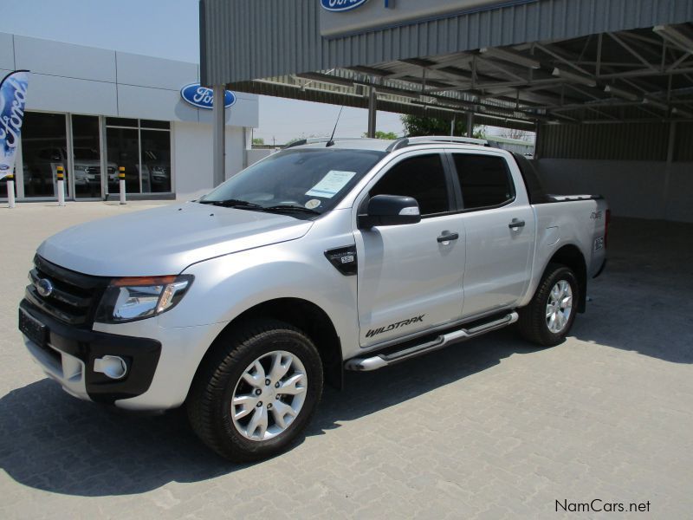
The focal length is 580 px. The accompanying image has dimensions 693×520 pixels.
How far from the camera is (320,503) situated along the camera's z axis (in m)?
2.99

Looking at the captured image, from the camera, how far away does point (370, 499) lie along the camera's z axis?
9.94ft

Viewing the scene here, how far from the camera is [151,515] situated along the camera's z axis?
286cm

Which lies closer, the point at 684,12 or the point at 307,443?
the point at 307,443

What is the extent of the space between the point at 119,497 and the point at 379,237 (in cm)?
212

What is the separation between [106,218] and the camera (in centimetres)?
429

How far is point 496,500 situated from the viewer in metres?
3.05

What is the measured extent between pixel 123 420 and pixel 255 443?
3.69ft

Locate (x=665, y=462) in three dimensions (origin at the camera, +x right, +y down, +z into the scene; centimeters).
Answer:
(191, 121, 347)

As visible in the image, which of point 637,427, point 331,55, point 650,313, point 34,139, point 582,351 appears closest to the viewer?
point 637,427

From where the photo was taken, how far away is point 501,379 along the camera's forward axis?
15.6 ft

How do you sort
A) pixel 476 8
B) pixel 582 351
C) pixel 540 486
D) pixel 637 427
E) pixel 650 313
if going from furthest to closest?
pixel 476 8, pixel 650 313, pixel 582 351, pixel 637 427, pixel 540 486

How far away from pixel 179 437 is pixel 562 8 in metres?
6.85

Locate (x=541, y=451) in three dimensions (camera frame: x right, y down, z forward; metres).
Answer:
(1.20, 1.17, 3.56)

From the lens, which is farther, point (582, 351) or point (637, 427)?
point (582, 351)

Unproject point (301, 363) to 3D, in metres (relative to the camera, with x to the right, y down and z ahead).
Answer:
(-0.27, 0.62, 3.46)

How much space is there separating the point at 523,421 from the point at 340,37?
8251 mm

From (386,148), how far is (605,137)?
20464 mm

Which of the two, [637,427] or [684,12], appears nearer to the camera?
[637,427]

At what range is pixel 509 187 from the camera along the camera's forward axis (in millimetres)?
5066

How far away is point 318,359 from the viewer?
11.6 feet

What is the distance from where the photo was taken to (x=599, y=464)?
343 cm

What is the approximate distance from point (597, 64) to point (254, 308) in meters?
10.1
